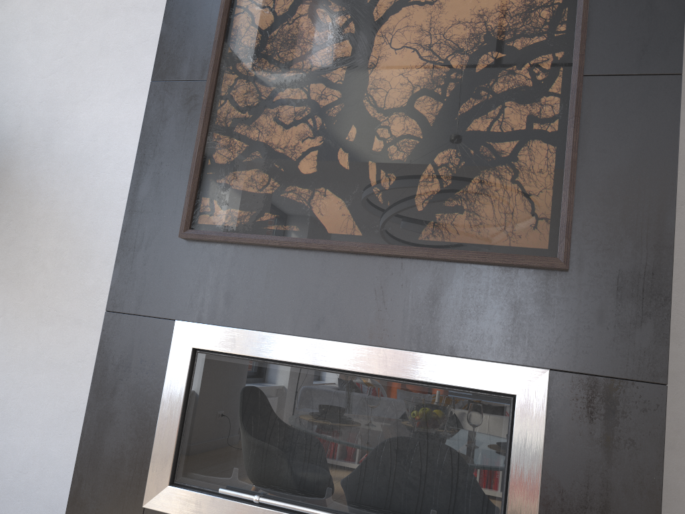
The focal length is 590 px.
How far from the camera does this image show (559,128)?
1.46m

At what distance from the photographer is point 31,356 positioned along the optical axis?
2.20 m

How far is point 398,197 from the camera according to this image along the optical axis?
1549mm

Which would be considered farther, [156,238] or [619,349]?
[156,238]

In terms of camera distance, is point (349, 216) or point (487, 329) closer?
point (487, 329)

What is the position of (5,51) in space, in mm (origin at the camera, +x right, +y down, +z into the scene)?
(-1445, -879, 2544)

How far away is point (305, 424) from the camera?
1.54 m

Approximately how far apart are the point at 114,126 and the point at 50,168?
1.04 ft

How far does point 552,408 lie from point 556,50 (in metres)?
0.88

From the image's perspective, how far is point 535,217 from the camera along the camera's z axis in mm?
1439

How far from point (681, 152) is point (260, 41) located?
1.26 m

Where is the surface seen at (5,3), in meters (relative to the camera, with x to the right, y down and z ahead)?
(-1.48, -1.11, 2.60)

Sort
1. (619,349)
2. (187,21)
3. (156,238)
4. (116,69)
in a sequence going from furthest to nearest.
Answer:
1. (116,69)
2. (187,21)
3. (156,238)
4. (619,349)

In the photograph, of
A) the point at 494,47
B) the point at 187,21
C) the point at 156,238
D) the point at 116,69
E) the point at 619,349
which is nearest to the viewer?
the point at 619,349

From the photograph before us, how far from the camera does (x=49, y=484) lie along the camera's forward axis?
2.08 meters

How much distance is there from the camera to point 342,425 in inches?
59.3

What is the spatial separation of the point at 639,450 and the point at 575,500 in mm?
177

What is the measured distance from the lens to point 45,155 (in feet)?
7.77

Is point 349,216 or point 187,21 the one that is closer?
point 349,216

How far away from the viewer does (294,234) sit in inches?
63.6

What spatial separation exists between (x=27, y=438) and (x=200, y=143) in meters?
1.28

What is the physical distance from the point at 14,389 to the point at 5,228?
636 mm

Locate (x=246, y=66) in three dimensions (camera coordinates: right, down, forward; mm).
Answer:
(-286, -566, 1765)
